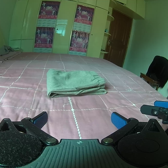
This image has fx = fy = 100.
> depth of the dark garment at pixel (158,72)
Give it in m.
1.723m
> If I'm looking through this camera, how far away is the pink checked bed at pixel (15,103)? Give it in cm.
31.8cm
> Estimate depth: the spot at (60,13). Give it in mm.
1518mm
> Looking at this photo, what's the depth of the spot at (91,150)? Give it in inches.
2.0in
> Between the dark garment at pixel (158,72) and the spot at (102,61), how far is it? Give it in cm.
143.1cm
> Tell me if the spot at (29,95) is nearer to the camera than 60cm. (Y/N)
Y
